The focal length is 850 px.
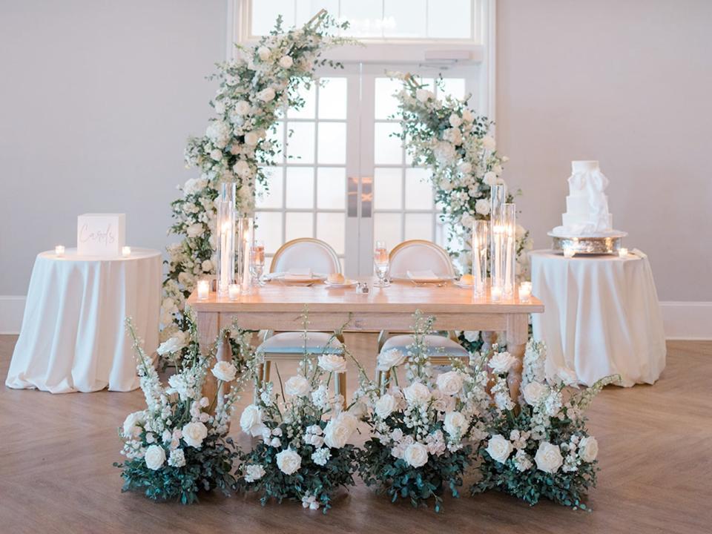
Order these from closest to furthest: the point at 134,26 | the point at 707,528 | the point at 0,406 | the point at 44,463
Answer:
the point at 707,528, the point at 44,463, the point at 0,406, the point at 134,26

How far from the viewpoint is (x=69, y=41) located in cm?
670

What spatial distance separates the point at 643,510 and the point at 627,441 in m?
0.89

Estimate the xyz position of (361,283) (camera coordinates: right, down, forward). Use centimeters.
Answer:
(3, 8, 382)

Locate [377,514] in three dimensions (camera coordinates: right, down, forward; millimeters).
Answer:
(77, 904, 3092)

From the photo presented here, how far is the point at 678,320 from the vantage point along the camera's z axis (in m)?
6.92

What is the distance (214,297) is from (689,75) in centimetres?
491

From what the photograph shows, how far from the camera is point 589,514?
3.10 meters

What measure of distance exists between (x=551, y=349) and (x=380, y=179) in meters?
2.41

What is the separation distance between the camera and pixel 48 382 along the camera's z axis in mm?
4844

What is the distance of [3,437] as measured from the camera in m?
3.95

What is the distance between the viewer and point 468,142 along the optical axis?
17.9ft

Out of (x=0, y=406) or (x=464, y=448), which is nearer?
(x=464, y=448)

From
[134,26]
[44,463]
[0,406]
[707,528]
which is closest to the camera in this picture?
[707,528]

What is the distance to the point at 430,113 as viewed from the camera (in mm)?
5453

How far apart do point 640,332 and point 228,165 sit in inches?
109

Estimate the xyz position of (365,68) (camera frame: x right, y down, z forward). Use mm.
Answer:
(76, -1617, 6895)

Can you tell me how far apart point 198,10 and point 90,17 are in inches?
33.7

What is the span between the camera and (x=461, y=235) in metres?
5.70

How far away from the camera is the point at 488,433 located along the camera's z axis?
10.8 feet

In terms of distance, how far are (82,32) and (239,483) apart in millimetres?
4680

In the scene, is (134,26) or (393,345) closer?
(393,345)

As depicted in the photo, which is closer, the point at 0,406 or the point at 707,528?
the point at 707,528
